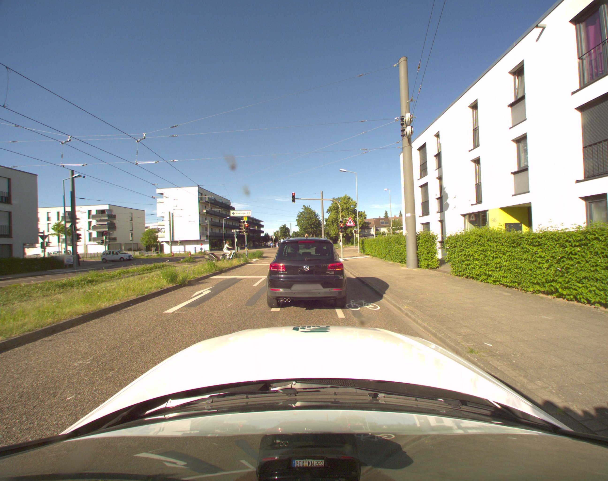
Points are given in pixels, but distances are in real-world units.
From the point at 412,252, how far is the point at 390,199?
22541 millimetres

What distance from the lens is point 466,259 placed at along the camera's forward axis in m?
7.65

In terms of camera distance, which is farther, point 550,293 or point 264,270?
point 264,270

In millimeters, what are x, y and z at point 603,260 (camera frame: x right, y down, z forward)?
(5268, 371, 4053)

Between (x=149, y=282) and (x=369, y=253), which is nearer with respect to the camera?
(x=149, y=282)

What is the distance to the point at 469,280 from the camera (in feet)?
23.8

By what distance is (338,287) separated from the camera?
16.0 feet

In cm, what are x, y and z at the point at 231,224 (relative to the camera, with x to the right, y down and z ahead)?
(-2618, -492, 7722)

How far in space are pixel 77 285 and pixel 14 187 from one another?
2111 cm

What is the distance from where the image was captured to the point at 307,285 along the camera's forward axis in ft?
16.4

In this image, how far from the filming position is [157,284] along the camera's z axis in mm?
7449

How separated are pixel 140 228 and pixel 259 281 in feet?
257

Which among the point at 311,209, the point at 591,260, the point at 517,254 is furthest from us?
the point at 311,209

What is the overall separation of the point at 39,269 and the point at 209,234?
43211mm

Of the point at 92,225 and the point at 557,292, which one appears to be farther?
the point at 92,225

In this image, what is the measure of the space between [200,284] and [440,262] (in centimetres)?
1109

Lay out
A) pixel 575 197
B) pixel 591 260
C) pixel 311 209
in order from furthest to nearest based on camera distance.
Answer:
pixel 311 209 → pixel 575 197 → pixel 591 260

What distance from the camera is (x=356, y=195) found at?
923 inches

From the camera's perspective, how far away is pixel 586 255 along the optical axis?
429 centimetres

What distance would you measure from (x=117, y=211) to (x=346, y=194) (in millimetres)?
61364

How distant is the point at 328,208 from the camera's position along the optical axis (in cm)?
5072

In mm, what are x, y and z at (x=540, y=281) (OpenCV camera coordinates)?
(5410, 962, 5309)

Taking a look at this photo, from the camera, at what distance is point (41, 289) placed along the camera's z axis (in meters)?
8.42
